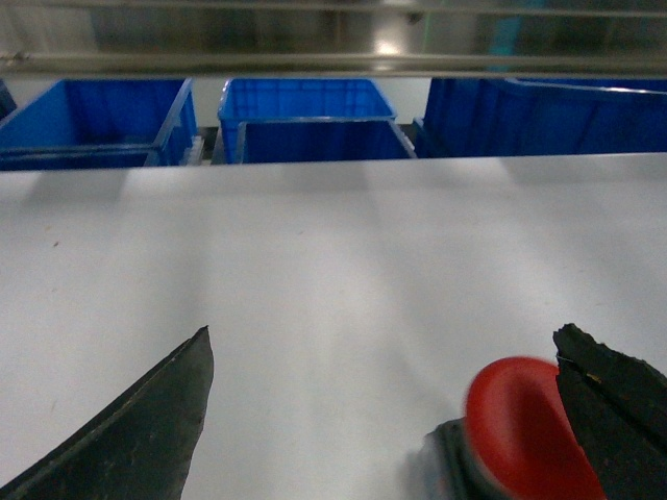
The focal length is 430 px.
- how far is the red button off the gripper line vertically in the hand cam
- 1.7 cm down
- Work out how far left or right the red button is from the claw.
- 3.4 cm to the right
